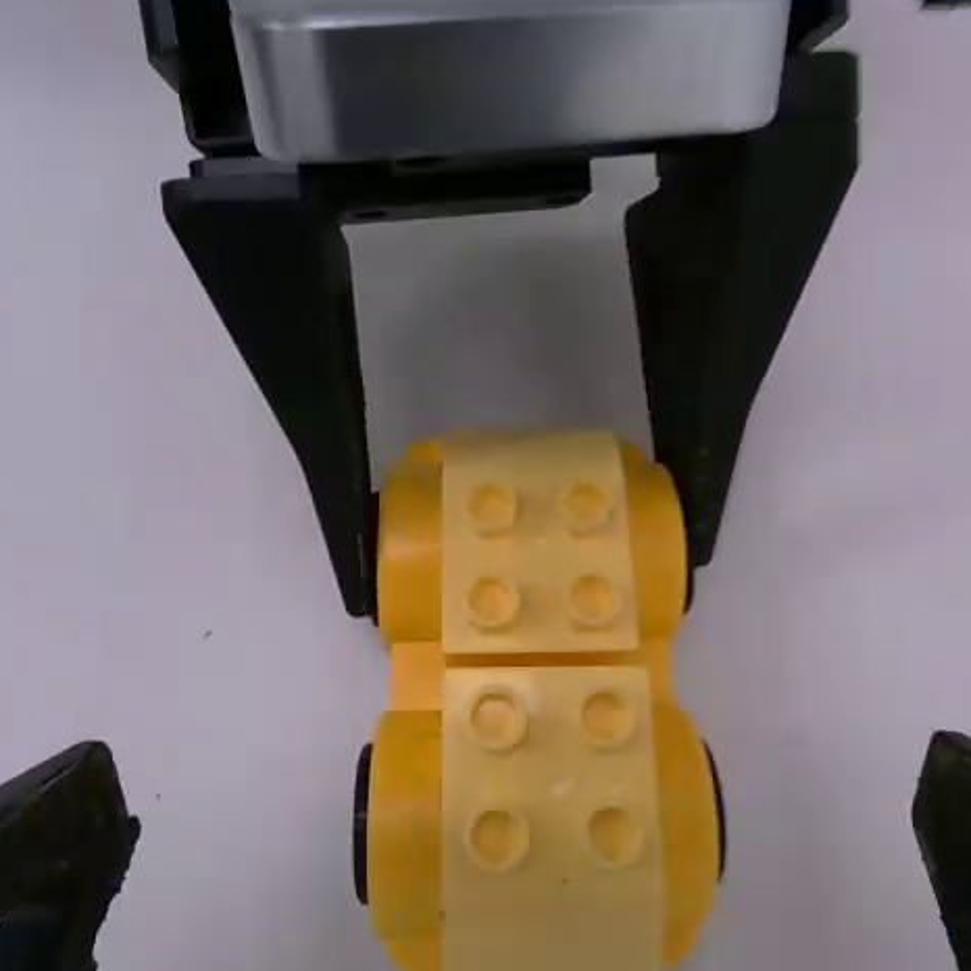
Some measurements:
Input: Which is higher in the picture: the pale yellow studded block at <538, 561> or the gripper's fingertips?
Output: the pale yellow studded block at <538, 561>
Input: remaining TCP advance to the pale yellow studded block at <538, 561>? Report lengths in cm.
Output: 4.5
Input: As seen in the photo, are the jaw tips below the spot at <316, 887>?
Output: no
